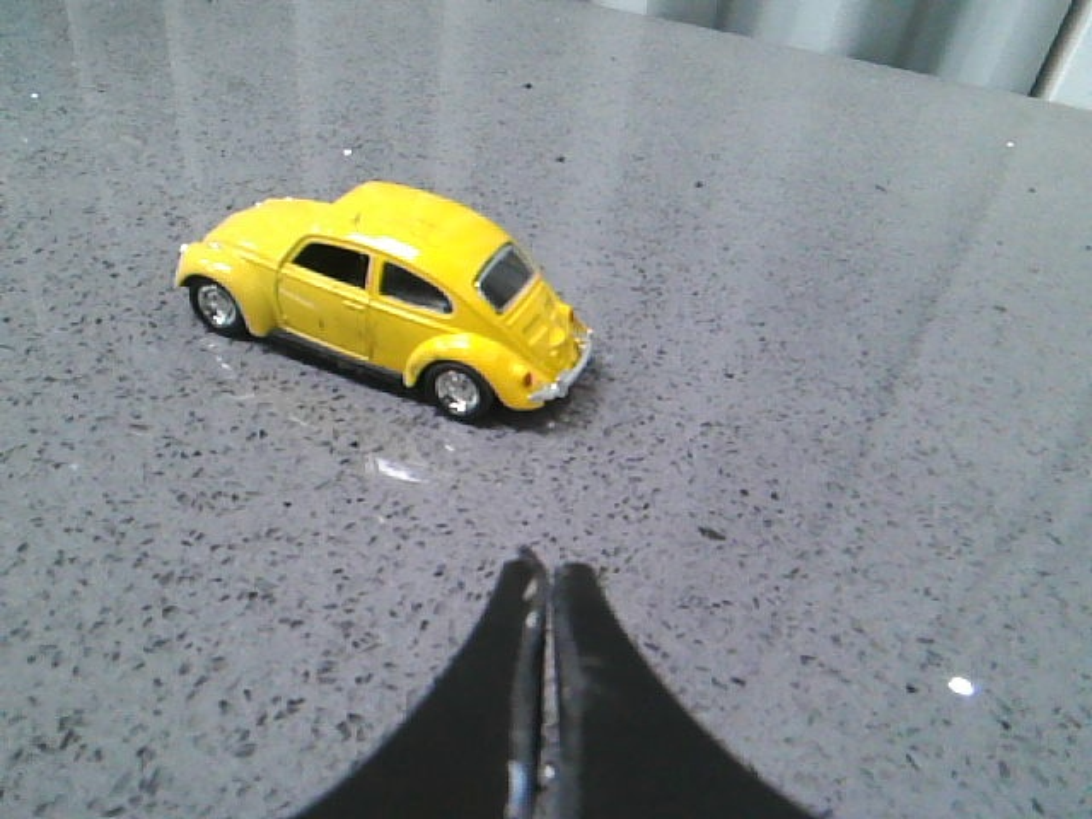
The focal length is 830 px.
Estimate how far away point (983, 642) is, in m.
0.178
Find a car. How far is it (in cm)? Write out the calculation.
Pixel: (388, 277)
Opposite edges: (221, 225), (589, 357)
Apparent size = sqrt((589 - 221)^2 + (357 - 225)^2) = 391 px
Real size: about 10.3 cm
Distance from the camera = focal length * real size / apparent size = 830 * 10.3 / 391 = 21.9 cm
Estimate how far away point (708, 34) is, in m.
0.570
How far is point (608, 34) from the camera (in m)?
0.531
